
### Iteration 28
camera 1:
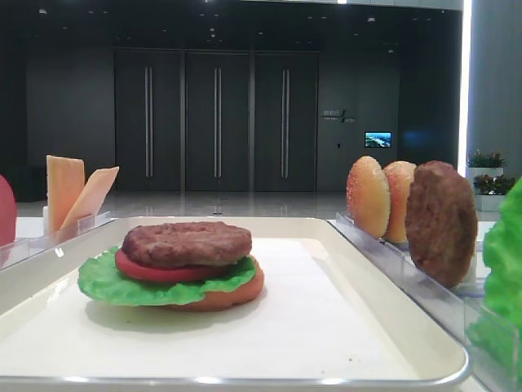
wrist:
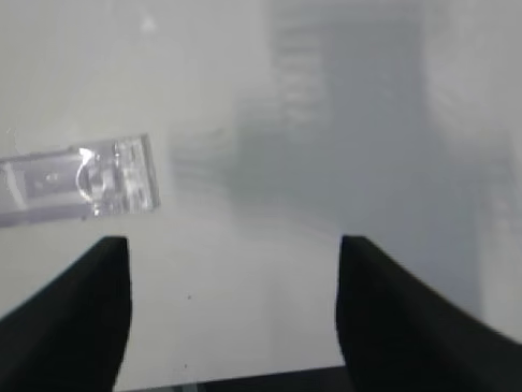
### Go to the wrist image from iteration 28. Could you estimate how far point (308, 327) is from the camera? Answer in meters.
0.281 metres

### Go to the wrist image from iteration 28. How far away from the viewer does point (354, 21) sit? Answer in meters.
0.251 metres


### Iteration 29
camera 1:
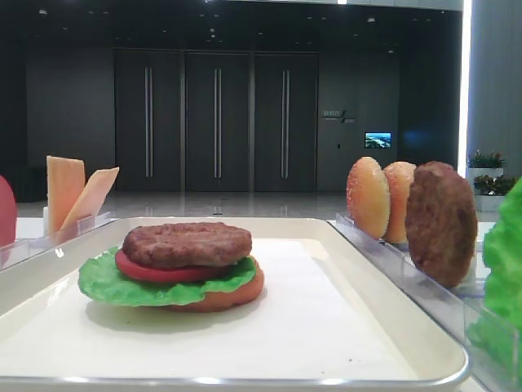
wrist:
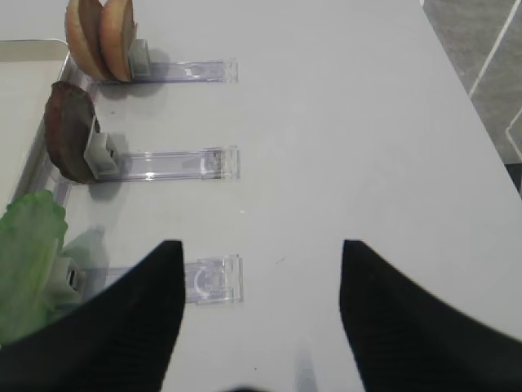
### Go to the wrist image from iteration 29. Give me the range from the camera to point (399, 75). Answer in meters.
0.495 metres

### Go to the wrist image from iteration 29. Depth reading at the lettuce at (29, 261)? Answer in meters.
0.266 metres

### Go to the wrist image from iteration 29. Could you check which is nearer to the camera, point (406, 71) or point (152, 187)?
point (152, 187)

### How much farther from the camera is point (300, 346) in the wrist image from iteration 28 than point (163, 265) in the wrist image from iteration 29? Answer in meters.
0.184 metres

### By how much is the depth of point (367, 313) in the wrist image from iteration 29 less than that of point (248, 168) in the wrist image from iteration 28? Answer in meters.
0.164 metres

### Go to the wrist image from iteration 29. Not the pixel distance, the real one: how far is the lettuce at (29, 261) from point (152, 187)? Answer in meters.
0.141 metres

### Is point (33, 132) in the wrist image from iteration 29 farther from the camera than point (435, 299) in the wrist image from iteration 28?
yes

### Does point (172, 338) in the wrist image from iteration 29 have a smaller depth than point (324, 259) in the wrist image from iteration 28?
yes

